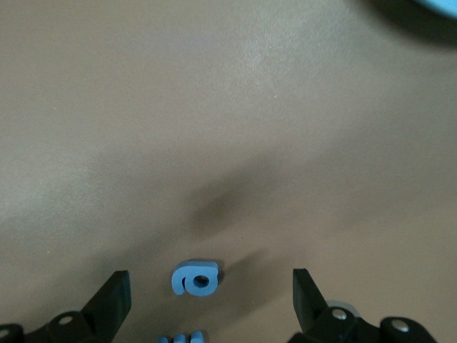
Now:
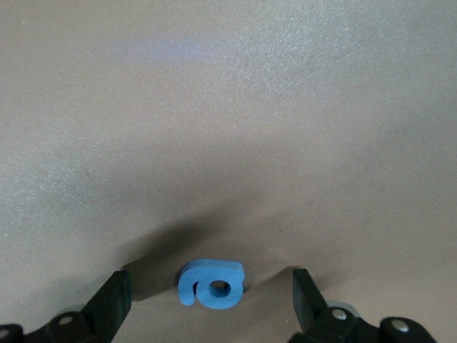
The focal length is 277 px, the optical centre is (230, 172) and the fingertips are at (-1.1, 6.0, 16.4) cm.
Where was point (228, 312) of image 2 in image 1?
[209, 298]
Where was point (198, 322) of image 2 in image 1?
[187, 306]
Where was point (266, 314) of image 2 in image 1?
[237, 298]
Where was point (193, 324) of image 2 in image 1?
[184, 308]
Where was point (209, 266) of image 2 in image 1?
[193, 266]
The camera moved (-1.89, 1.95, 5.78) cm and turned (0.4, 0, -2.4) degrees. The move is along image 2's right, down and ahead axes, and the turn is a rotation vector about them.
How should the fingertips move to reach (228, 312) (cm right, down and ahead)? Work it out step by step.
Match in image 1: (209, 298)
Lens distortion: small
Without the rotation = (209, 298) rotated by (-0.4, 0, 2.4) degrees = (204, 299)
Shift in x = 204 - 228 = -24 px
Pixels from centre = 204 - 230 = -26 px
Depth = (focal length · move right - pixels from centre · move ahead) / shift = (277 · (-1.89) - (-26) · 5.78) / (-24) = (-523.53 - (-150.28)) / (-24) = -373.25 / (-24) = 15.6 cm
Right of the camera = (x - centre x) · depth / focal length = (228 - 230) · 15.6 / 277 = -0.1 cm
Down from the camera = (y - centre y) · depth / focal length = (312 - 172) · 15.6 / 277 = 7.9 cm
Offset = (right, down, depth) - fingertips = (-0.1, 7.9, 15.6) - (-1.1, 6.0, 16.4) = (1.0, 1.9, -0.8) cm
Between the fingers? no
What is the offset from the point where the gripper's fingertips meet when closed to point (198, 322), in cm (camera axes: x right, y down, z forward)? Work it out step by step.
Match in image 1: (187, 306)
Lens distortion: small
Without the rotation = (187, 306) rotated by (-0.4, 0, 2.4) degrees = (181, 306)
Shift in x = 181 - 198 = -17 px
Pixels from centre = 181 - 230 = -49 px
Depth = (focal length · move right - pixels from centre · move ahead) / shift = (277 · (-1.89) - (-49) · 5.78) / (-17) = (-523.53 - (-283.22)) / (-17) = -240.31 / (-17) = 14.1 cm
Right of the camera = (x - centre x) · depth / focal length = (198 - 230) · 14.1 / 277 = -1.6 cm
Down from the camera = (y - centre y) · depth / focal length = (322 - 172) · 14.1 / 277 = 7.6 cm
Offset = (right, down, depth) - fingertips = (-1.6, 7.6, 14.1) - (-1.1, 6.0, 16.4) = (-0.5, 1.6, -2.3) cm
Between the fingers? maybe
